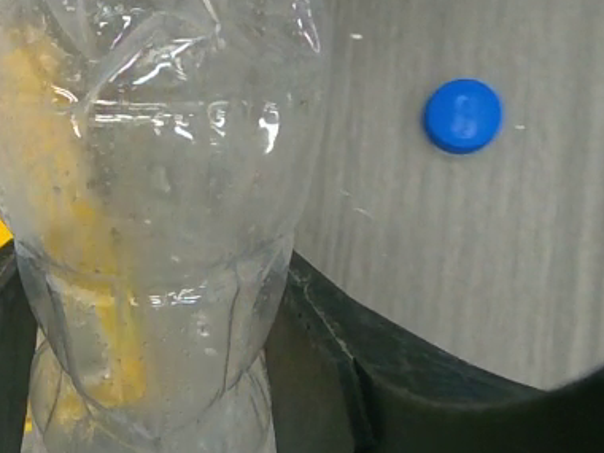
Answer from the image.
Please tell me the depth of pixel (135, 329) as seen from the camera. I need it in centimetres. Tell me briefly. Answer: The distance from the camera to pixel (135, 329) is 10.0 cm.
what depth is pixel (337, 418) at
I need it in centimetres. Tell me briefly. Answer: The z-distance from the camera to pixel (337, 418) is 8.6 cm.
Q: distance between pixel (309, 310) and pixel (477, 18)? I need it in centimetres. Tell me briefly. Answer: A straight line from pixel (309, 310) to pixel (477, 18) would be 23.8 cm long.
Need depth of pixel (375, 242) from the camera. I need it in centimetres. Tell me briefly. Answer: Relative to the camera, pixel (375, 242) sits at a depth of 30.6 cm.
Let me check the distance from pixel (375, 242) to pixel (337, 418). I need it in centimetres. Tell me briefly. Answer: The Euclidean distance from pixel (375, 242) to pixel (337, 418) measures 22.3 cm.
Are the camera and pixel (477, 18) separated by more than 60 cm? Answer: No
